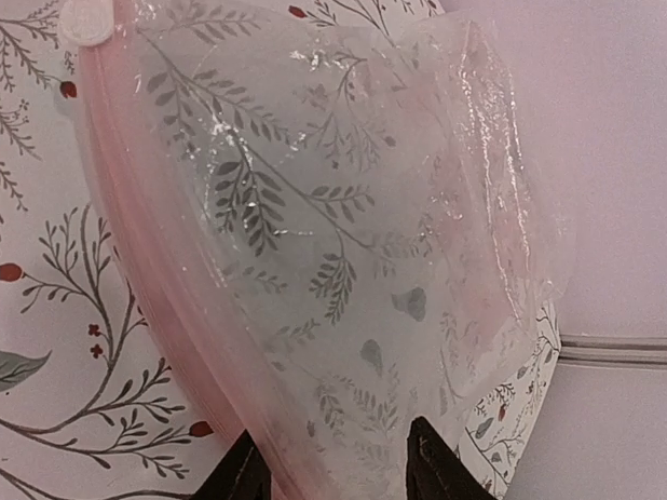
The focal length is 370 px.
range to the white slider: 9.3 cm
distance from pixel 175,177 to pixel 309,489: 14.5 cm
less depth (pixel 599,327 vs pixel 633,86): Pixel 633,86
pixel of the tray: Not in this picture
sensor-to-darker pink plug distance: Not in frame
